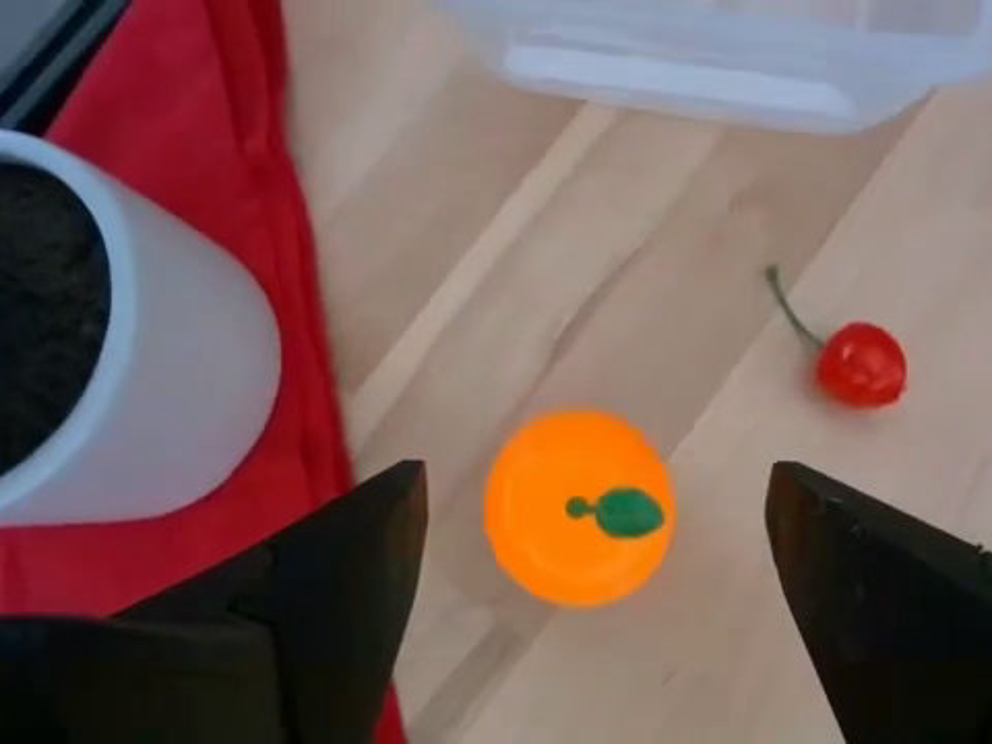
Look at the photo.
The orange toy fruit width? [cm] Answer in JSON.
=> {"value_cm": 4.8}
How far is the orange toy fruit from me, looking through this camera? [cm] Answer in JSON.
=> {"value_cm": 16.5}
